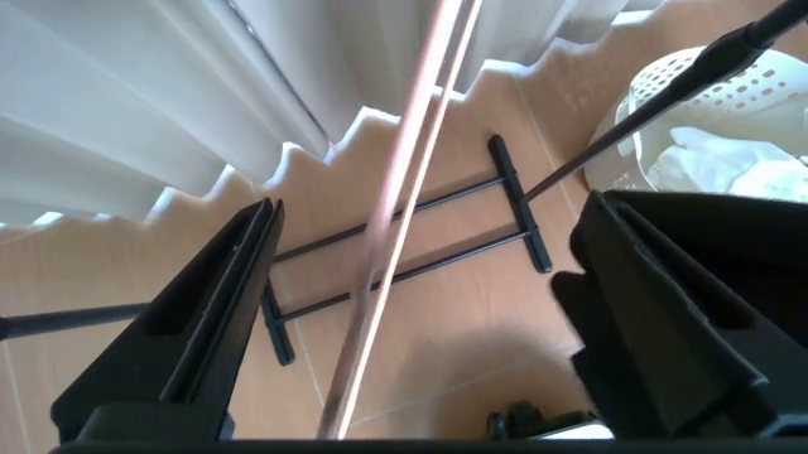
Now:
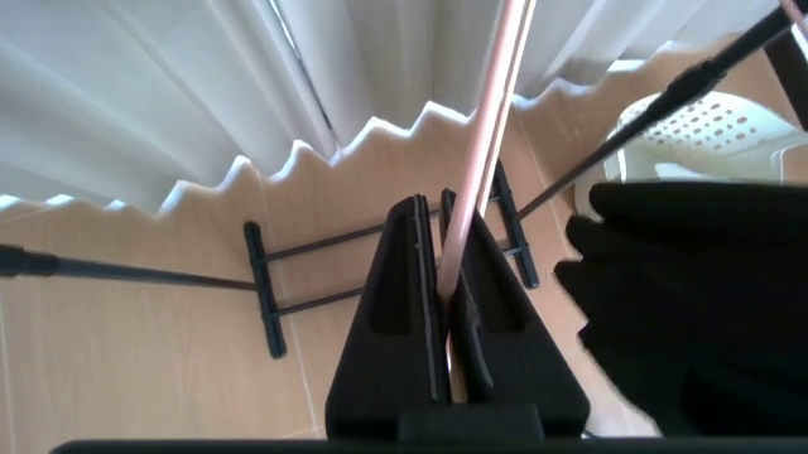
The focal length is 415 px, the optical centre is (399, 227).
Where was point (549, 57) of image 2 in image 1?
[547, 20]
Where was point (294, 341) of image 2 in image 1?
[302, 345]
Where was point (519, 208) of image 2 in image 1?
[526, 190]
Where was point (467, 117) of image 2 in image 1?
[464, 95]
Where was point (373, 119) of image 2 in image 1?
[363, 109]
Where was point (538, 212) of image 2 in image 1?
[547, 193]
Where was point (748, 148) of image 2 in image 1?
[776, 103]
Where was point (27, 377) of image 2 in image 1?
[37, 402]
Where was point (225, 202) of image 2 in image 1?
[216, 210]
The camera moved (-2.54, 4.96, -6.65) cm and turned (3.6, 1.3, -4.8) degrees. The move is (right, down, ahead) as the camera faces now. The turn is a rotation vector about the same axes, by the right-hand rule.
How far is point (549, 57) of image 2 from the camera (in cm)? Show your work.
Match in image 1: (547, 20)
Lens distortion: small
Without the rotation = (547, 20) rotated by (-3.6, -1.3, 4.8) degrees = (548, 65)
Disparity in y = 65 - 57 = 8 px, too small to triangulate
Depth by eye ≈ 109.9 cm
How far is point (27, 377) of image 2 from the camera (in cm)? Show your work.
Match in image 1: (37, 402)
Lens distortion: small
Without the rotation = (37, 402) rotated by (-3.6, -1.3, 4.8) degrees = (-5, 404)
Disparity in x = -5 - 27 = -32 px
Pixels from centre = -5 - 399 = -404 px
Depth = (focal length · move right - pixels from centre · move ahead) / disparity = (415 · (-2.54) - (-404) · (-6.65)) / (-32) = (-1054.1 - 2686.6) / (-32) = -3740.7 / (-32) = 116.9 cm
